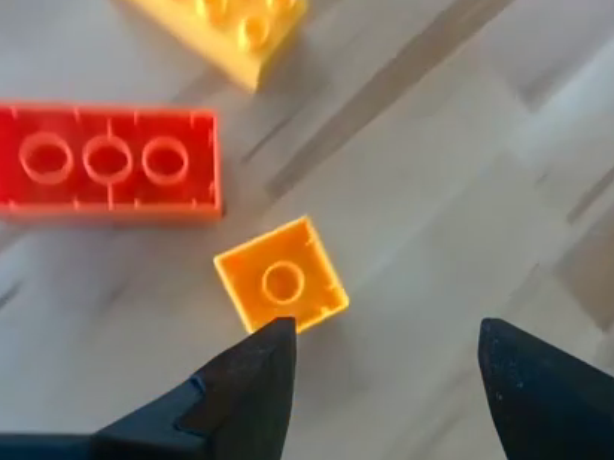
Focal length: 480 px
To aim at the red block at x=100, y=160, where should the TCP go, across and up or down (metres)? Leave out the unit. Count right and down as positive.
[-0.086, -0.034]

With respect to the gripper, is the yellow block at x=222, y=18 located on the left or on the right?
left

Is the gripper pointing at the small orange block at x=282, y=279 tightly enough, meaning within 0.05 m?
Yes.

